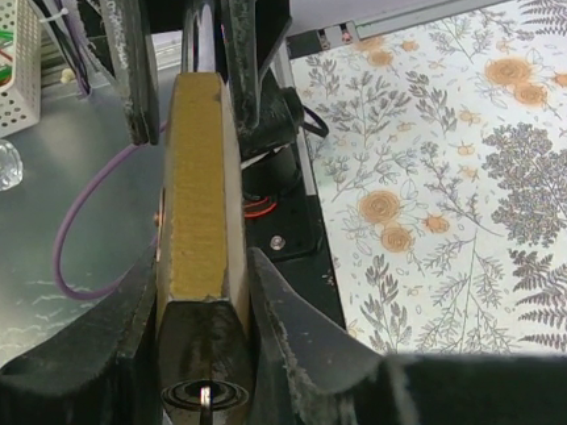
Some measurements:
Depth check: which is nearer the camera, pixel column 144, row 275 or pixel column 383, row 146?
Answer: pixel column 144, row 275
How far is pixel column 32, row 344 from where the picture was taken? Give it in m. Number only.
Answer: 0.556
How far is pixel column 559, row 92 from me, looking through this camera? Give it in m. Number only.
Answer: 0.610
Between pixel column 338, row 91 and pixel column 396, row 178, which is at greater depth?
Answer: pixel column 338, row 91
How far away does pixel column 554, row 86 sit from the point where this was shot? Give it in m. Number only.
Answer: 0.616
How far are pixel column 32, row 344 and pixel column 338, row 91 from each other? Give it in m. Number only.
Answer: 0.440
